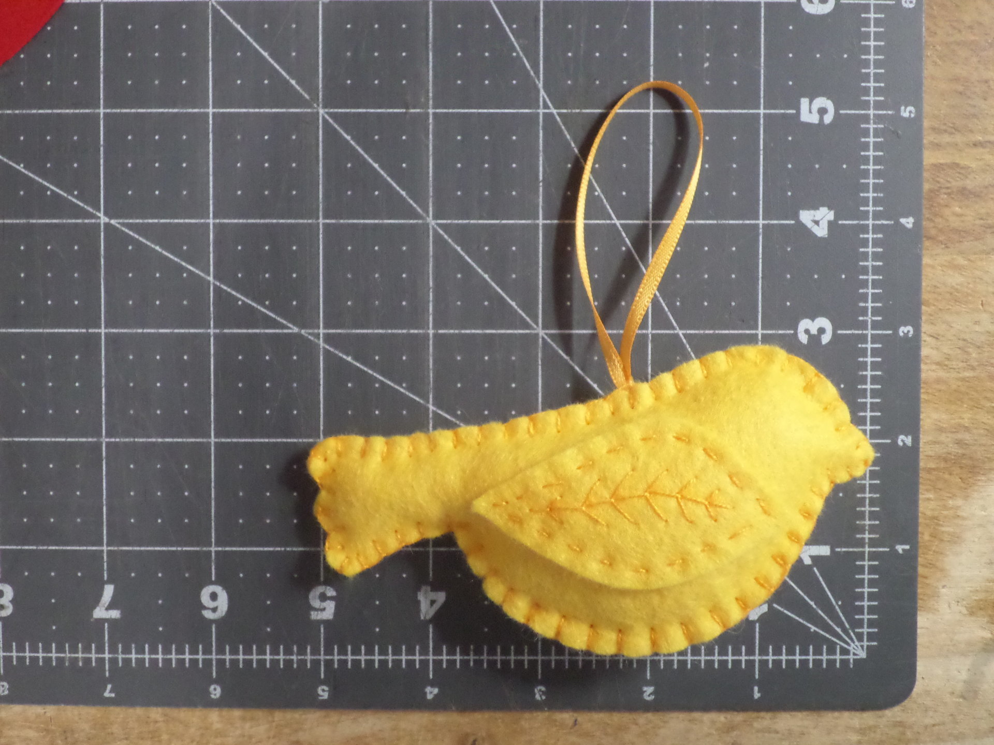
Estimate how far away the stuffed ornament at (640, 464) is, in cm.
27.3
